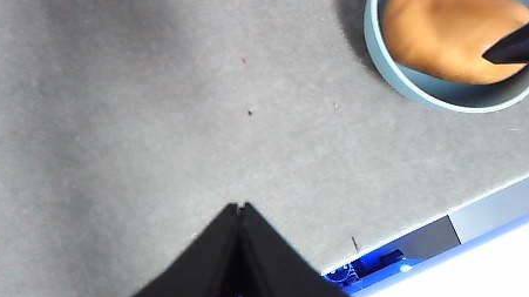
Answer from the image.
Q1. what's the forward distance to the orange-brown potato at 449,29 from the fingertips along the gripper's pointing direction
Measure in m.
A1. approx. 0.215 m

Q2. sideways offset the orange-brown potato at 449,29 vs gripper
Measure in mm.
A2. 127 mm to the right

